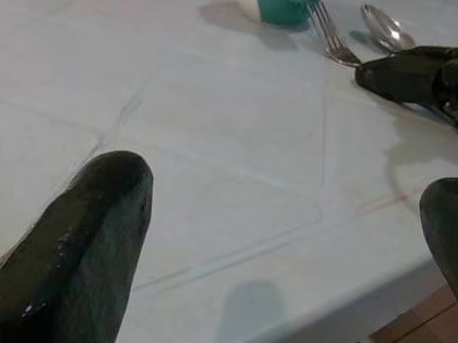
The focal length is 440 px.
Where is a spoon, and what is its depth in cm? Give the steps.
Location: (387, 33)
Edge pixels: (375, 39), (394, 20)
Apparent size = √((394 - 375)² + (39 - 20)²) = 27 px
Real size ≈ 2.2 cm
Distance from the camera = focal length · real size / apparent size = 440 · 2.2 / 27 = 35.9 cm
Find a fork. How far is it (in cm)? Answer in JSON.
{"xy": [337, 50], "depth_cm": 34.9}
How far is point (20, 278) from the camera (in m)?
0.059
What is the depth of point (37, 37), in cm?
30.3
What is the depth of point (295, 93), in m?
0.288
